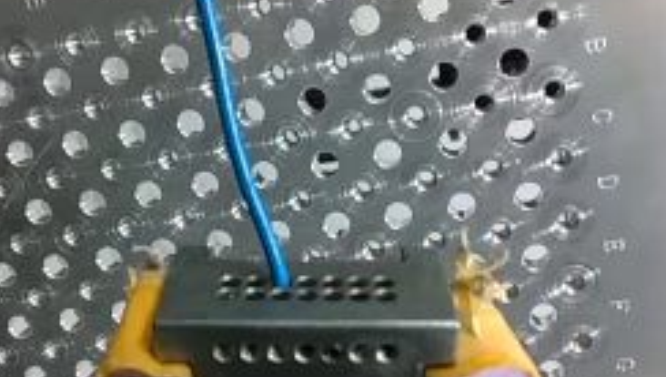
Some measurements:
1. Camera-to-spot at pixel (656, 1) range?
Looks like 23.6 centimeters.
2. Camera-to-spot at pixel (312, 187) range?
Looks like 26.2 centimeters.
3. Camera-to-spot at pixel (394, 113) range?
Looks like 25.3 centimeters.
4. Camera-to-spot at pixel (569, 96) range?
Looks like 24.5 centimeters.
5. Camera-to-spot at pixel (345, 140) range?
Looks like 25.7 centimeters.
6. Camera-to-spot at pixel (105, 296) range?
Looks like 28.1 centimeters.
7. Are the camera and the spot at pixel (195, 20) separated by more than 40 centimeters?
no
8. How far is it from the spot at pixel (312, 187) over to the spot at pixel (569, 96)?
Close to 8.2 centimeters.
